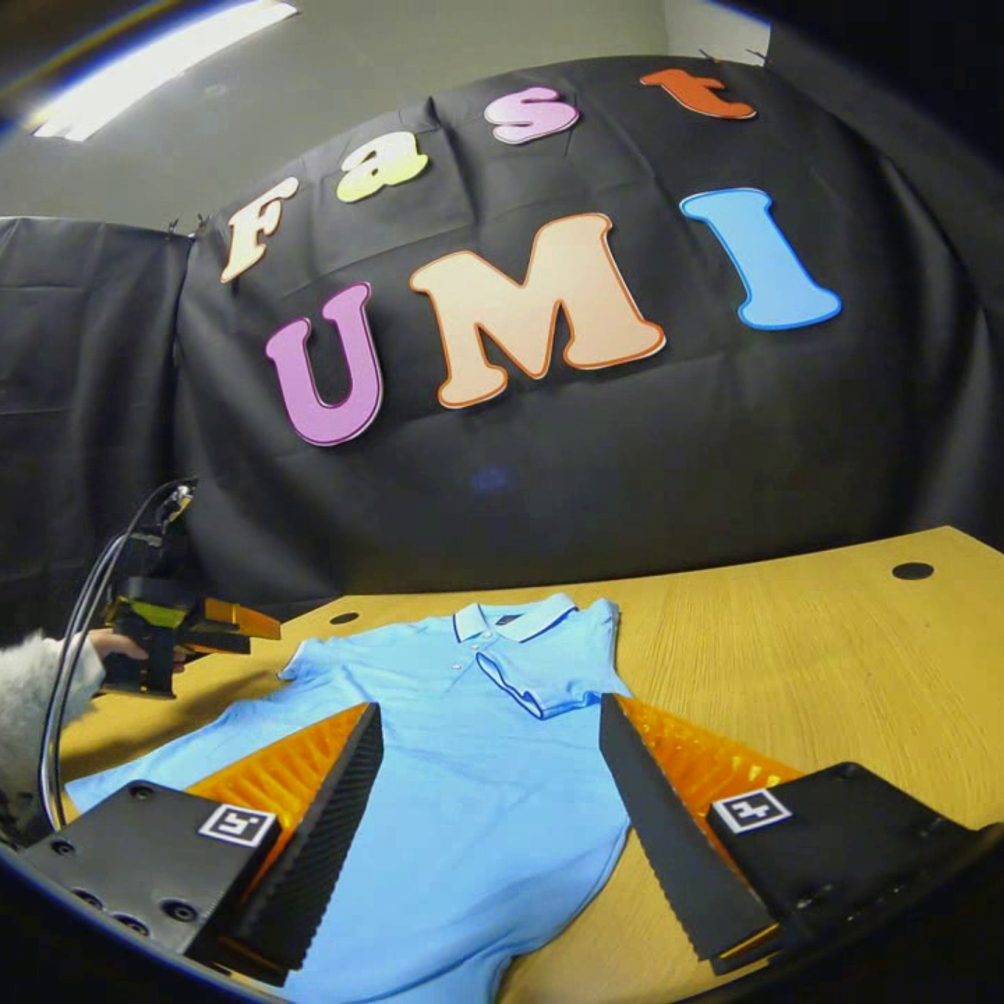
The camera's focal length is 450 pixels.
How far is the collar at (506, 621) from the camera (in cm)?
59.5
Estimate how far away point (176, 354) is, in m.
0.924
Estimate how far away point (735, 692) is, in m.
0.285
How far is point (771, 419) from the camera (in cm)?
52.1
